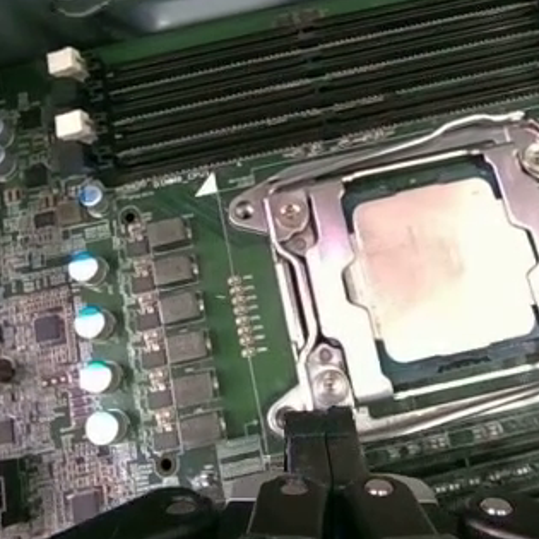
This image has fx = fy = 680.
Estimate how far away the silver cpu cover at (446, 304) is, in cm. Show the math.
Actual size ≈ 7.4 cm
Edge pixels: (407, 143), (474, 415)
Size in the image = √((474 − 407)² + (415 − 143)²) = 280 px
Distance from the camera = focal length × actual size / size in the image = 680 × 7.4 / 280 = 18.0 cm
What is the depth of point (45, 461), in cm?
17.2
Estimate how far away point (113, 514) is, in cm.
10.3
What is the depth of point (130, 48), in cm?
20.8
